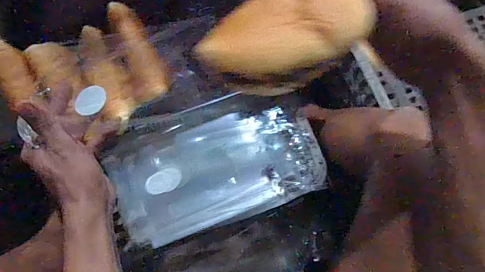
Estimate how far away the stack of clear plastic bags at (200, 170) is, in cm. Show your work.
Edge pixels: (115, 194), (312, 130)
True span: about 30.6 cm
Span in the image = sqrt((312 - 115)^2 + (194 - 130)^2) = 207 px
Focal length: about 320 px
Depth = focal length * true span / span in the image = 320 * 30.6 / 207 = 47.3 cm
